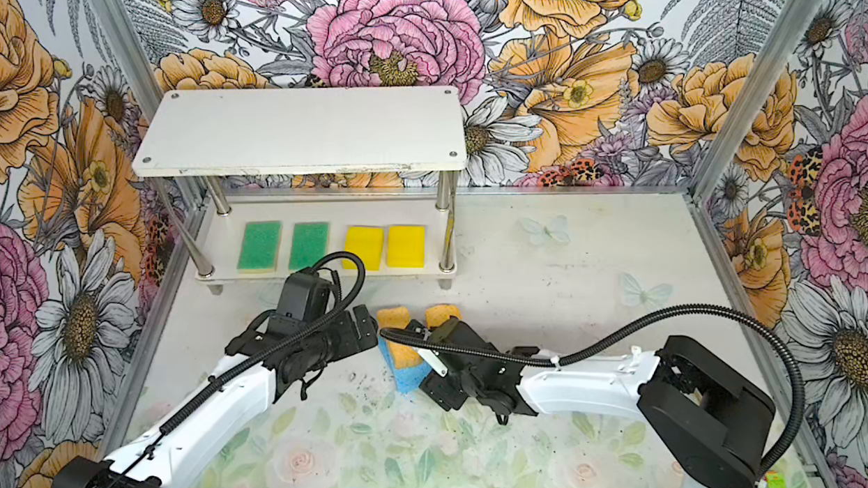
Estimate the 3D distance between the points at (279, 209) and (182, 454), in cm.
73.2
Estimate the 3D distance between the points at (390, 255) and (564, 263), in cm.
37.5
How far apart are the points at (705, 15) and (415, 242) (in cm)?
68.2
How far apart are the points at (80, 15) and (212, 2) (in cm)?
21.0
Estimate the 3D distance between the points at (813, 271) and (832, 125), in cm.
25.0
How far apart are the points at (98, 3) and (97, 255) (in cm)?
43.3
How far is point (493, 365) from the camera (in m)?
0.72
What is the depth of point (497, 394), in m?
0.67
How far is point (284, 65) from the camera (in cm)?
103.5
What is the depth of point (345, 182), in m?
1.28
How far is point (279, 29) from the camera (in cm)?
98.6
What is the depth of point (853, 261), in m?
0.84
